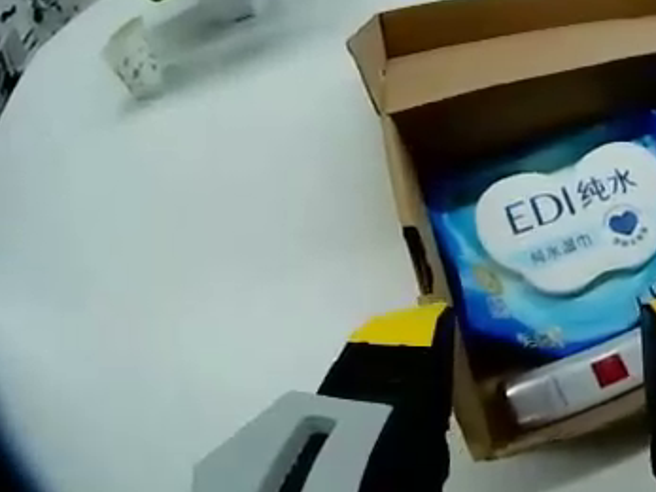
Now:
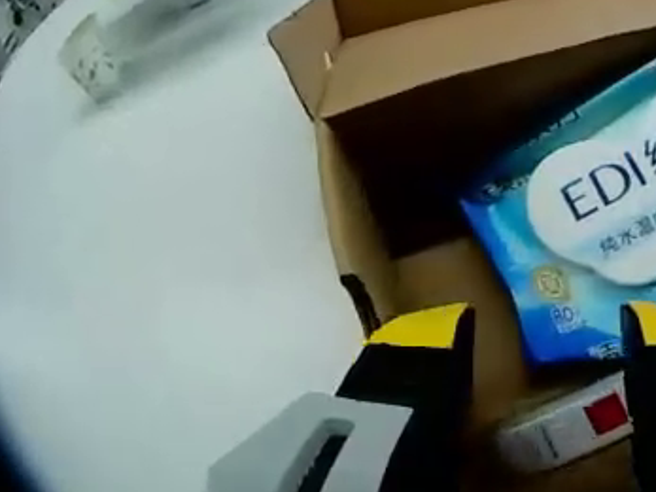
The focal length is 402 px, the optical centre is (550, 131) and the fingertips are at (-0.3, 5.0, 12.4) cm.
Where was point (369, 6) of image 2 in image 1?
[411, 31]
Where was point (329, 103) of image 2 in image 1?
[391, 102]
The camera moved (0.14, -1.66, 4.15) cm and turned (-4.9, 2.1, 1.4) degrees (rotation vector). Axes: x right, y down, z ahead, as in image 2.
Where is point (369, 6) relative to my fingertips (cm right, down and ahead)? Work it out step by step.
Same point in image 1: (411, 31)
Lens distortion: too large to triangulate
Depth by eye ≈ 25.3 cm
Right of the camera ≈ -12.8 cm
Down from the camera ≈ -8.8 cm
Offset = (right, down, depth) - fingertips = (-12.8, -8.8, 25.3) - (-0.3, 5.0, 12.4) = (-12.5, -13.8, 12.9) cm
Between the fingers? no
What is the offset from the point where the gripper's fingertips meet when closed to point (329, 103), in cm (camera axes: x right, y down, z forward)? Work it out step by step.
Same point in image 1: (391, 102)
Lens distortion: too large to triangulate
Depth by eye ≈ 14.3 cm
Right of the camera ≈ -8.8 cm
Down from the camera ≈ -1.1 cm
Offset = (right, down, depth) - fingertips = (-8.8, -1.1, 14.3) - (-0.3, 5.0, 12.4) = (-8.5, -6.1, 1.9) cm
Between the fingers? no
